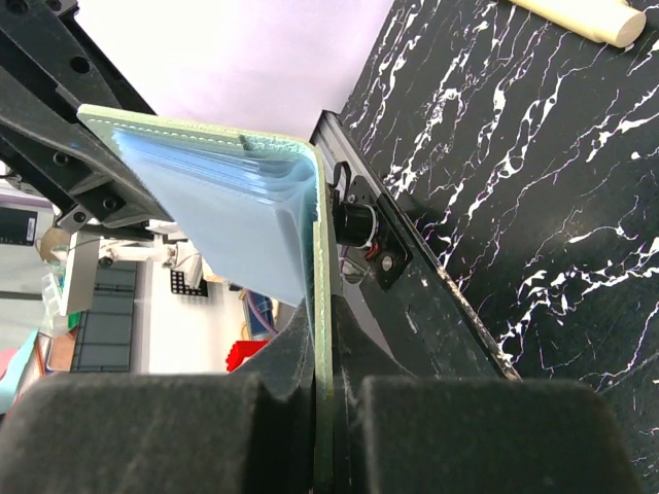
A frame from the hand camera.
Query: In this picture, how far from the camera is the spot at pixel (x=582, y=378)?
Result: 31.7 cm
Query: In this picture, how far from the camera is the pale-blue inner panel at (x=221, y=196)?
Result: 13.0 cm
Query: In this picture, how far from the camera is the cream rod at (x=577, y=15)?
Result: 33.5 cm
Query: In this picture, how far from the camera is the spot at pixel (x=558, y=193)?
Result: 35.3 cm
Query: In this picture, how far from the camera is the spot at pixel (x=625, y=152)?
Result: 30.9 cm
